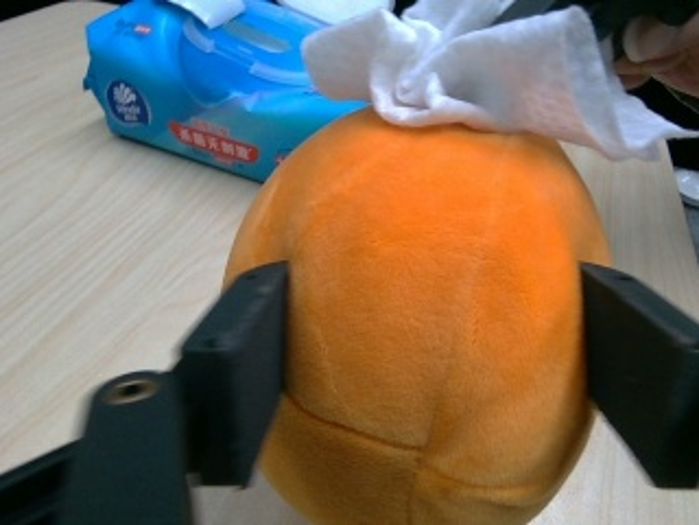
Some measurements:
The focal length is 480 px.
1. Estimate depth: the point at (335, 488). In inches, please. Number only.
3.3
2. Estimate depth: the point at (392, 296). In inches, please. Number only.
3.2
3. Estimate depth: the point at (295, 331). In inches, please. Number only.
3.4
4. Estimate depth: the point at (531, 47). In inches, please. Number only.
3.7
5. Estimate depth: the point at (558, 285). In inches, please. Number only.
3.2
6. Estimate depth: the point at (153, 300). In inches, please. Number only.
8.9
